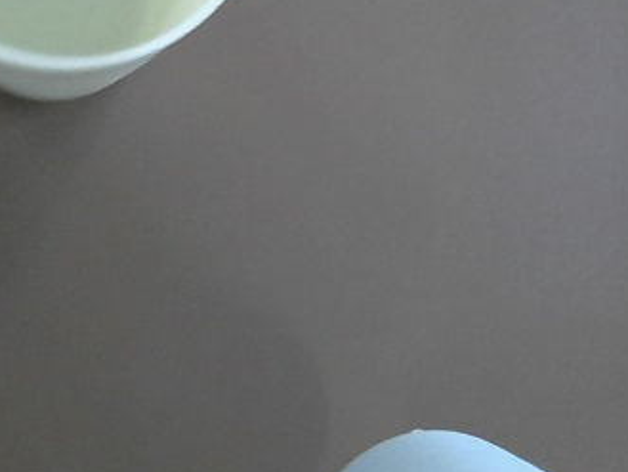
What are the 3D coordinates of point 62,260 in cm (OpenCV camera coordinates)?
(-7.4, 0.7, 25.8)

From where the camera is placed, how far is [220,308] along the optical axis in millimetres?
273

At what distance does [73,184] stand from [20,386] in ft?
0.200

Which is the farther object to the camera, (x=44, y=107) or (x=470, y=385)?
(x=470, y=385)

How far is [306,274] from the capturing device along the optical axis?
282 millimetres

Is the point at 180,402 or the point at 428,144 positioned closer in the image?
the point at 180,402

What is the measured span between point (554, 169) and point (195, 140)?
0.409 ft

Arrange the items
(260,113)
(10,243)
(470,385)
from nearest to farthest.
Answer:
1. (10,243)
2. (260,113)
3. (470,385)

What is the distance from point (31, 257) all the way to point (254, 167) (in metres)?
0.073

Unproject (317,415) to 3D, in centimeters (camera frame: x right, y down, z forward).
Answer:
(0.1, 5.7, 28.2)

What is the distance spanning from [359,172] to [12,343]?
4.71 inches

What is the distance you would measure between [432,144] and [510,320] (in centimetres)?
6.5

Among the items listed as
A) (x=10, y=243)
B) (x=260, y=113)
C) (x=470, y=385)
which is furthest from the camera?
(x=470, y=385)

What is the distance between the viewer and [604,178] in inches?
12.41

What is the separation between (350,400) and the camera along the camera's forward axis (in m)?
0.286

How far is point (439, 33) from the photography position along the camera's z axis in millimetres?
298

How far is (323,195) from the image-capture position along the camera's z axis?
284 mm

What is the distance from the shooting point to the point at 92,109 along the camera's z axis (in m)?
0.262

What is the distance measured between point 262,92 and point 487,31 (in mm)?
82

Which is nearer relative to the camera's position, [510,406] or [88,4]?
[88,4]

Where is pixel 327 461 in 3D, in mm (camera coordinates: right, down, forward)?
(4, 72, 284)

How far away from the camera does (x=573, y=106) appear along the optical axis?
1.026 ft

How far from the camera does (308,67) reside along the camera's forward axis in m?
0.284
